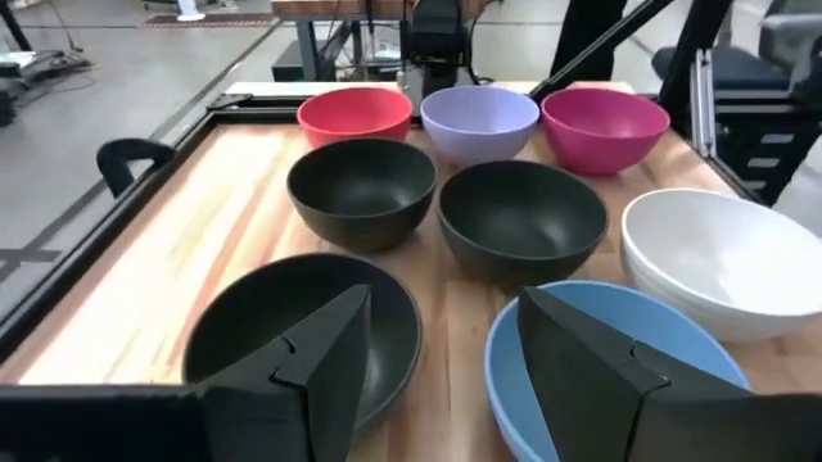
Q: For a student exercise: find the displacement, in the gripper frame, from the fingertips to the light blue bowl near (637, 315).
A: 147 millimetres to the right, then 98 millimetres down, then 159 millimetres forward
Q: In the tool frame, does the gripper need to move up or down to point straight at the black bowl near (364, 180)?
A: down
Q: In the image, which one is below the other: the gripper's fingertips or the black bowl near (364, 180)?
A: the gripper's fingertips
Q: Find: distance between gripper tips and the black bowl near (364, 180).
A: approx. 388 millimetres
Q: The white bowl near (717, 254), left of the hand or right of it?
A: right
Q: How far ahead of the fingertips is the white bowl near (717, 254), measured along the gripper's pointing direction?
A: approx. 256 millimetres
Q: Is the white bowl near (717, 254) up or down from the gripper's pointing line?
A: down
